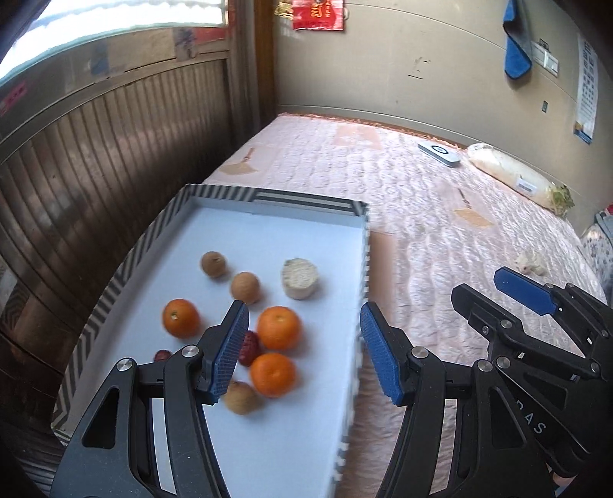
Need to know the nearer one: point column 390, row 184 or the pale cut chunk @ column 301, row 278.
The pale cut chunk @ column 301, row 278
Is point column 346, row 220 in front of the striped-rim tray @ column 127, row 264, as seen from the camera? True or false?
False
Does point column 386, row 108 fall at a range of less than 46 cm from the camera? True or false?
False
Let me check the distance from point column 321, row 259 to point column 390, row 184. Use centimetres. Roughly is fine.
19 cm
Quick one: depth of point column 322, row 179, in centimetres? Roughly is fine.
34 cm
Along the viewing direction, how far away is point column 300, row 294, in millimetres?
196 mm
